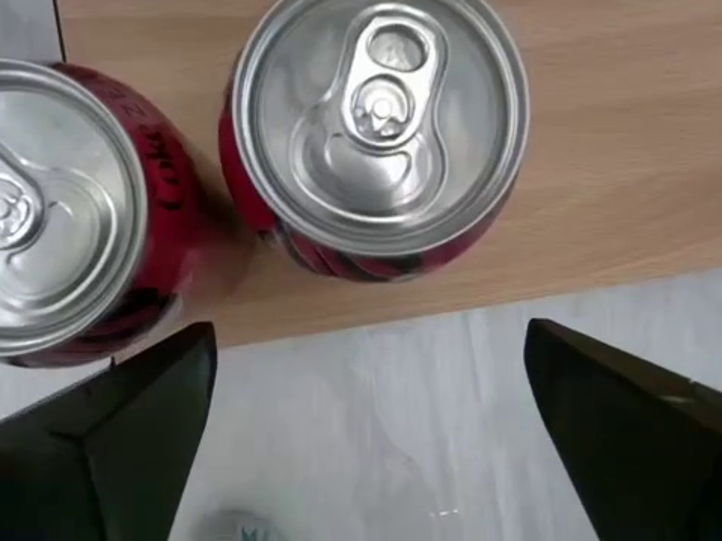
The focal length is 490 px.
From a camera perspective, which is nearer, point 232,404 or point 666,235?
point 666,235

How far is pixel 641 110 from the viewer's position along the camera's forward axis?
22.4 cm

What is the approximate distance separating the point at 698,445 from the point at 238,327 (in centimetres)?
17.1

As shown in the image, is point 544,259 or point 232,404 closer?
point 544,259

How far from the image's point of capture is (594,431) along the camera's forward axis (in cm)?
8.8

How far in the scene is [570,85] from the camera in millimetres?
220

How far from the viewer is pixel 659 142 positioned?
225 millimetres

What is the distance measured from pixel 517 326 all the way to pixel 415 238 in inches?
7.58

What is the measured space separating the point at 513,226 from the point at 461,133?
13.6 cm

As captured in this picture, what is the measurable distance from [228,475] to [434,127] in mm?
228

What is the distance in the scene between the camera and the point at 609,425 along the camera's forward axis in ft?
0.276

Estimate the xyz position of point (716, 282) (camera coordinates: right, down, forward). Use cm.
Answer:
(19.1, 0.6, 27.6)

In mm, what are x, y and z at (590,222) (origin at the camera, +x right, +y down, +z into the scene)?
(100, -21, 222)

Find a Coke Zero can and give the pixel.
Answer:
(11, 210)

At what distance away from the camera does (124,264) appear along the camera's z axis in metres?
0.088

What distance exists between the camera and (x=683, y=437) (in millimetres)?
70

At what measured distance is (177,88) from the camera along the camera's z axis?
0.667ft

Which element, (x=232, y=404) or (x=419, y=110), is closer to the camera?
(x=419, y=110)
